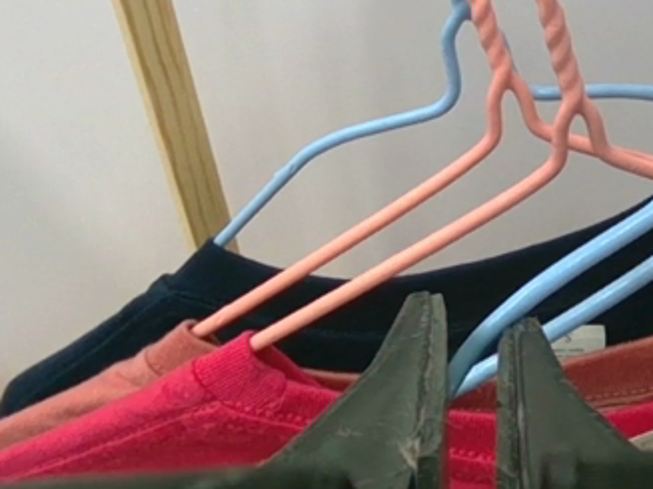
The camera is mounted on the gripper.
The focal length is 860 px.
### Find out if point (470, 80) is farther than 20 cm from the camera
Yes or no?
Yes.

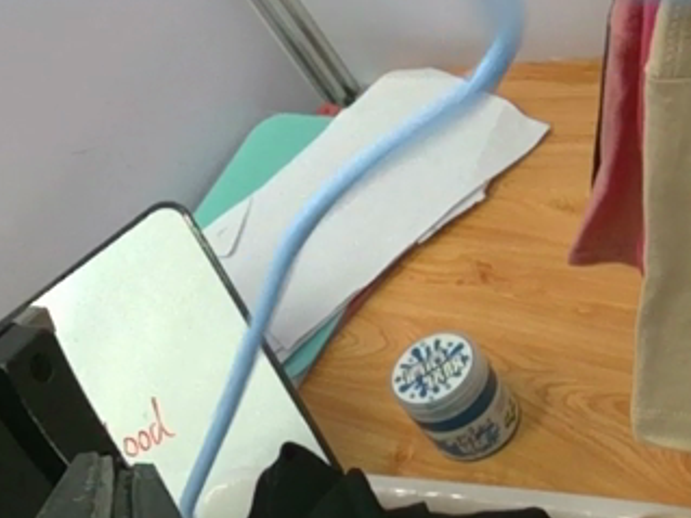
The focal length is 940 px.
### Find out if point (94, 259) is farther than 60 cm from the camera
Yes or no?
Yes.

